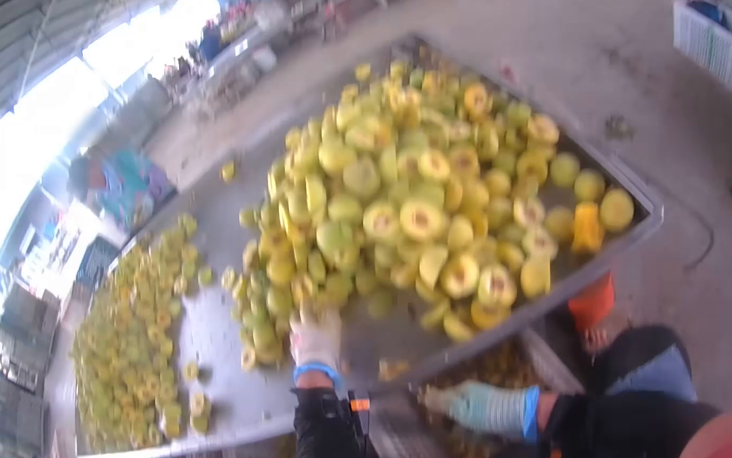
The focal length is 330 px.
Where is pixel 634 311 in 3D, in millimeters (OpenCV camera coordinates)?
(744, 237, 669)

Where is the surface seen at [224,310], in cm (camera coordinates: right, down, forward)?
(-38.9, 22.0, 82.2)

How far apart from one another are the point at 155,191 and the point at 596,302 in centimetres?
189.7

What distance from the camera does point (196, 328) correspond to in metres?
0.862

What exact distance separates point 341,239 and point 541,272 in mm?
318

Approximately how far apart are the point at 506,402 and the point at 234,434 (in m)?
0.533

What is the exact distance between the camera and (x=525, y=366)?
740 millimetres

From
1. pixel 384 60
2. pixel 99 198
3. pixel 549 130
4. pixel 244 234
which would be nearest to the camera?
pixel 549 130

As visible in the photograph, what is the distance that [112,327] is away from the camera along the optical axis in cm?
90.2

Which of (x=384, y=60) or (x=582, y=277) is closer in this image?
(x=582, y=277)

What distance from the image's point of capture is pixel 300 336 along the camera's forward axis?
501 mm

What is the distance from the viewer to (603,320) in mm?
703

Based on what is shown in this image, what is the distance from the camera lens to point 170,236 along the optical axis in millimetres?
1209

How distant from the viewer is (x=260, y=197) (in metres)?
1.035

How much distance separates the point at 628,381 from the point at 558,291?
0.548 ft

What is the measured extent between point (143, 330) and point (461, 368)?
1.044 meters

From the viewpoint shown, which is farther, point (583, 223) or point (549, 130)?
point (549, 130)

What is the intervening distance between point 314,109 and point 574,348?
1.206 m

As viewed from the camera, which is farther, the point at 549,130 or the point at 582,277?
the point at 549,130

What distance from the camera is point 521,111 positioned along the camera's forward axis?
583 millimetres

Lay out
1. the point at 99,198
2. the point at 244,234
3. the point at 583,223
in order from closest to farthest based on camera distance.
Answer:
the point at 583,223 → the point at 244,234 → the point at 99,198

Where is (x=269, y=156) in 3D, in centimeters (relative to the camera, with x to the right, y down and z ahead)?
(-36.6, -26.7, 117.3)

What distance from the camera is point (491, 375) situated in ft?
2.505
